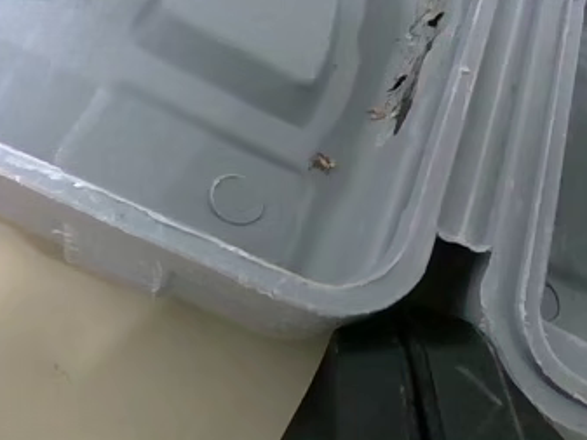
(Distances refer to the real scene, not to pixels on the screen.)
the spot at 49,374 → the spot at 373,223 length: 4.5 centimetres
camera-to-spot at 338,94 distance: 11.2 centimetres
Euclidean distance the spot at 499,77 to the spot at 246,180: 4.1 centimetres
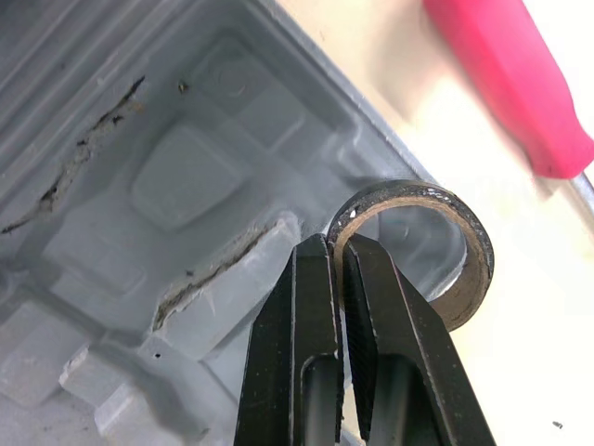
the spot at 46,30 → the spot at 520,58 length: 12.8 centimetres
camera-to-spot at 46,30 distance: 9.0 centimetres
Euclidean distance the spot at 362,111 to the spot at 522,203: 7.2 centimetres
